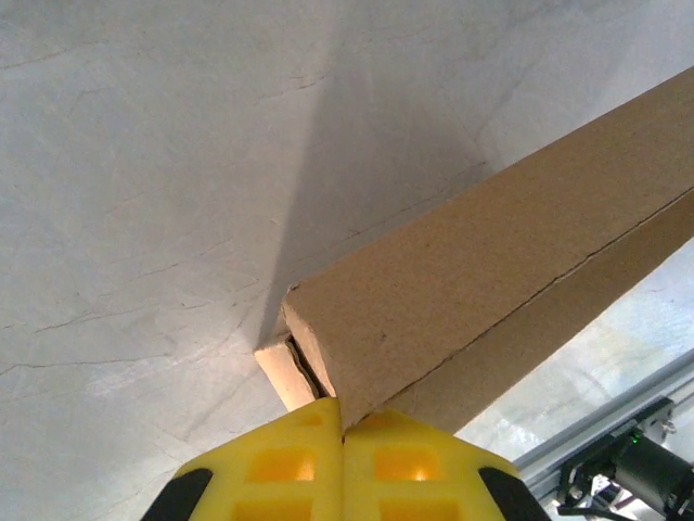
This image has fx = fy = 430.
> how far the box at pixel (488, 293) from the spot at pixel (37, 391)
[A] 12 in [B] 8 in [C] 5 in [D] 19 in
B
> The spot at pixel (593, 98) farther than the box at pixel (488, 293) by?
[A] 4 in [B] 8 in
B
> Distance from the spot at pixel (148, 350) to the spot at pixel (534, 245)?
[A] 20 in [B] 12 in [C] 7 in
C
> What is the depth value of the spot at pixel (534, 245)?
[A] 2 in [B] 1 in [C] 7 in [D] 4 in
D
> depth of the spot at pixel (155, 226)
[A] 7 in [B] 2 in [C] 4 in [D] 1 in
A
